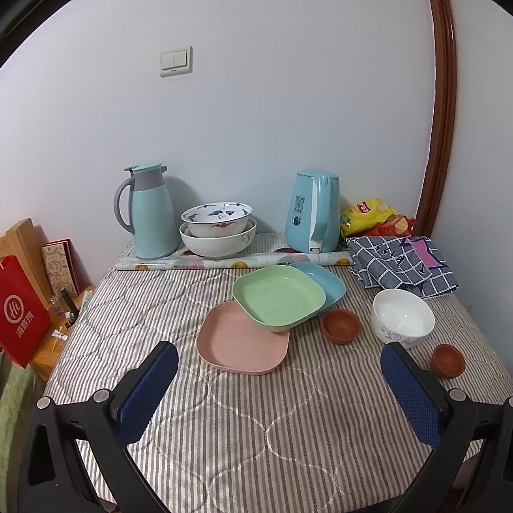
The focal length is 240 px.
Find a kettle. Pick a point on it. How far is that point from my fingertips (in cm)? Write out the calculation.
Where the fingertips would meet: at (279, 337), depth ≈ 13.1 cm
Kettle: at (313, 211), depth ≈ 54.5 cm
Forward = object depth − fingertip depth = 54.5 − 13.1 = 41.4 cm
Right of the fingertips ≈ 7.6 cm
Down from the fingertips ≈ -17.9 cm
Straight-line distance = √(forward² + right² + down²) = √(41.4² + 7.6² + (-17.9)²) = 45.7 cm
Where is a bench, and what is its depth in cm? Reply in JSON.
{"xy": [245, 434], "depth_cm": 25.9}
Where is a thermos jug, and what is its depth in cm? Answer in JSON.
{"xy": [148, 211], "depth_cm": 50.6}
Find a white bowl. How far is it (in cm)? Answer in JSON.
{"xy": [403, 318], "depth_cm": 40.8}
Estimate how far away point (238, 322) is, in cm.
41.2
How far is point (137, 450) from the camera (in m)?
0.213
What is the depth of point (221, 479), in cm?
20.4
